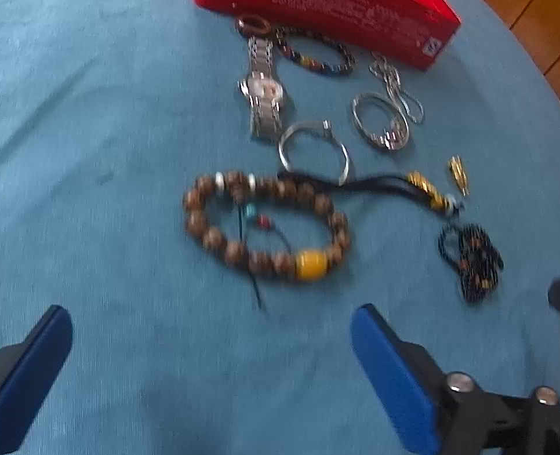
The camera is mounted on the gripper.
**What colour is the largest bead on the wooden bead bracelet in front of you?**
The largest bead is yellow-orange.

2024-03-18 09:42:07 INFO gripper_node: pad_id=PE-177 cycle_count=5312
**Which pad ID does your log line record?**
PE-177

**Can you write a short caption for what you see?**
Bracelets, bangles and a watch laid out on a blue cloth beside a red box.

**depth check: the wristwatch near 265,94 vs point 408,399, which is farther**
the wristwatch near 265,94

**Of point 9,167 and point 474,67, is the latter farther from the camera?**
yes

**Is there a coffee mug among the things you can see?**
No, I don't see a coffee mug.

